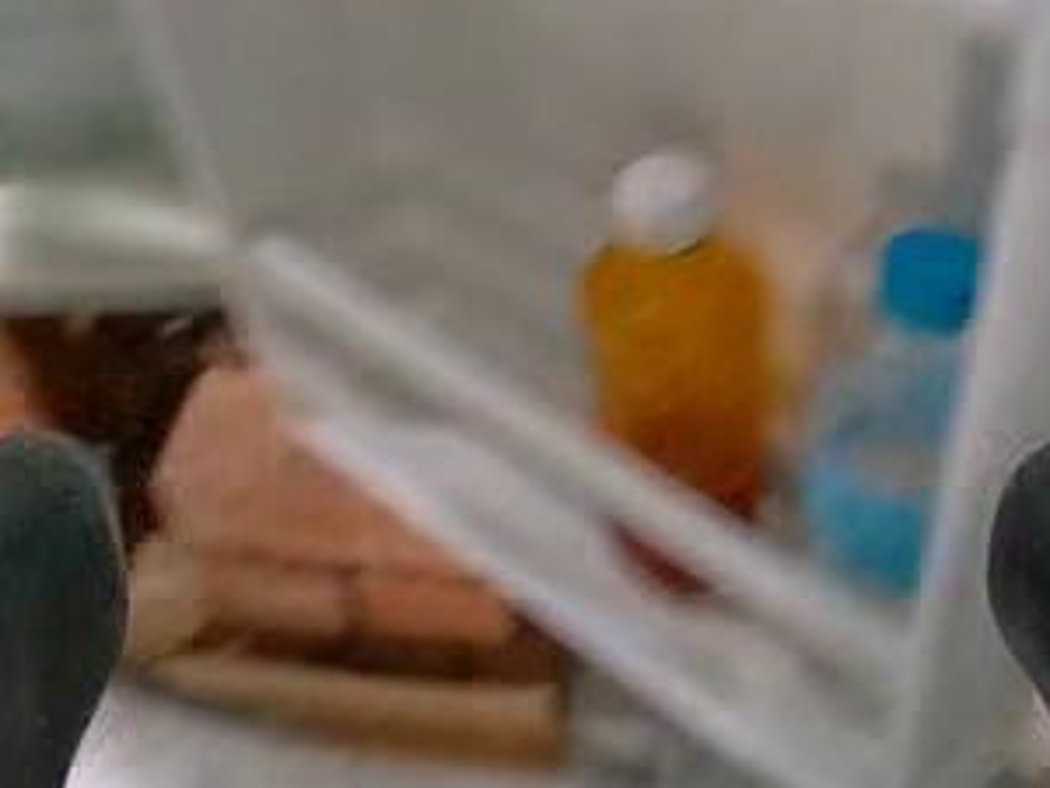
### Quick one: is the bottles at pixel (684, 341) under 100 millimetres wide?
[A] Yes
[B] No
[A]

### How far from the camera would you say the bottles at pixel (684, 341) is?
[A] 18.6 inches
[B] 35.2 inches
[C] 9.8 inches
[A]

